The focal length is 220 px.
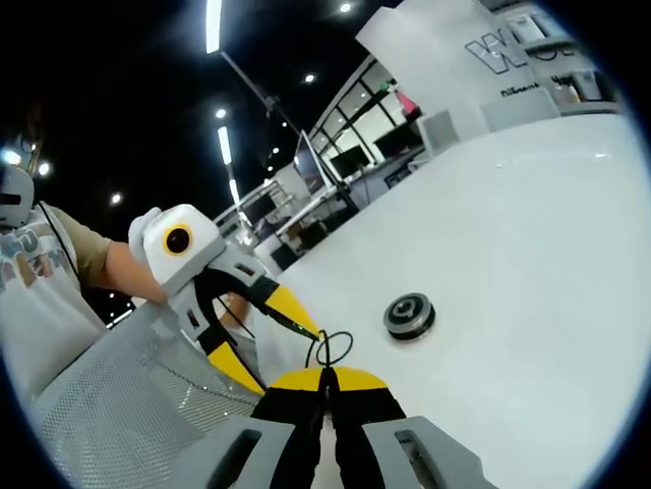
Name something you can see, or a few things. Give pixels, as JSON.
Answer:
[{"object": "ring", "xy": [410, 315]}]

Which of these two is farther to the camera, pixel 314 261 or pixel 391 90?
pixel 391 90

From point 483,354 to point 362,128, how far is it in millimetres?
4008

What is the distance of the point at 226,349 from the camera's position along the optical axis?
133 millimetres

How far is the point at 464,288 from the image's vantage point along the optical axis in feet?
0.539

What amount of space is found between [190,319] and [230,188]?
4663 mm

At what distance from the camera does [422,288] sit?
0.203 m

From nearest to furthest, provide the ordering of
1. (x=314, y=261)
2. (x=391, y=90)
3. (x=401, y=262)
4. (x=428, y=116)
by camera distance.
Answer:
1. (x=401, y=262)
2. (x=314, y=261)
3. (x=428, y=116)
4. (x=391, y=90)

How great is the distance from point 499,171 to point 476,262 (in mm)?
297

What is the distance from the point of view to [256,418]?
2.15 inches

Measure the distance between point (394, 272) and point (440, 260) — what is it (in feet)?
0.209

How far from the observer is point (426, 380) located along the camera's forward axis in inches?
4.64

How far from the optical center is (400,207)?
1.605ft

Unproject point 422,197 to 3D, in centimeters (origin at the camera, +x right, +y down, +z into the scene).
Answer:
(22.1, -14.5, 45.4)

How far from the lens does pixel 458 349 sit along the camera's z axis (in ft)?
0.398

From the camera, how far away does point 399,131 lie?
2.442 m

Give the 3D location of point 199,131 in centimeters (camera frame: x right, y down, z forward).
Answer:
(-163.2, -161.8, 202.8)

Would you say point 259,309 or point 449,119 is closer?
point 259,309
